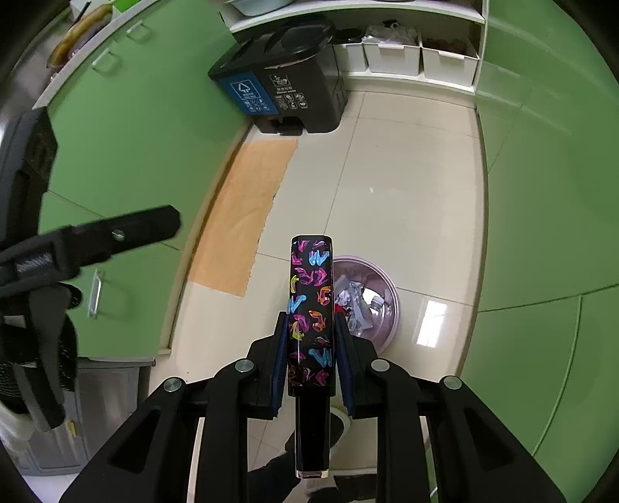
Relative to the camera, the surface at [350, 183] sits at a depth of 70.0 cm.
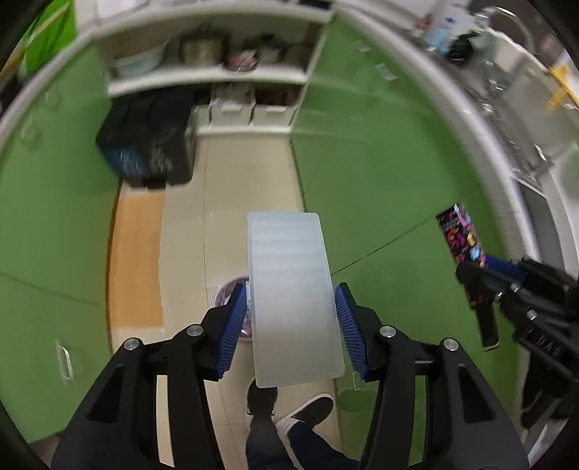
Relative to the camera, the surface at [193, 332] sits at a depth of 7.1 cm.
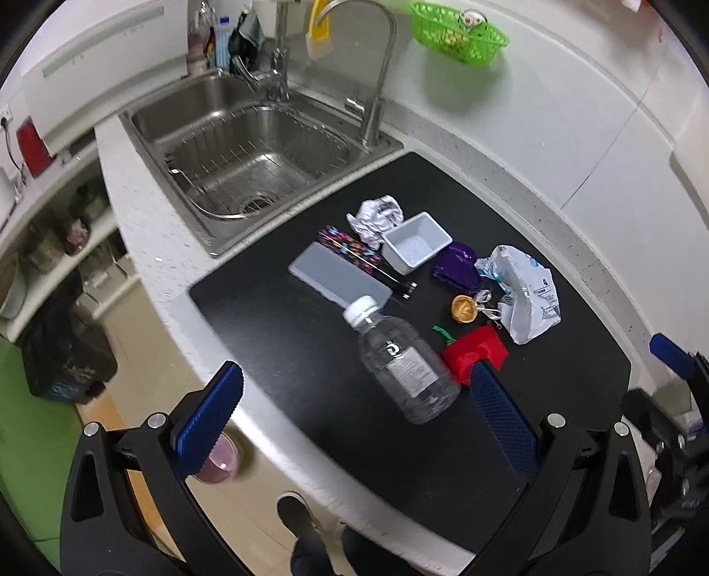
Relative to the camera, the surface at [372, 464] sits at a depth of 21.8 cm.
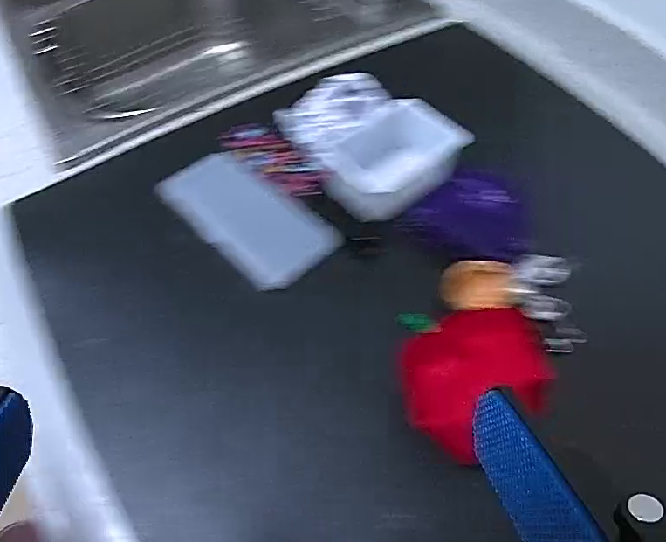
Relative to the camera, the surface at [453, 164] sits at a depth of 35.5 cm.
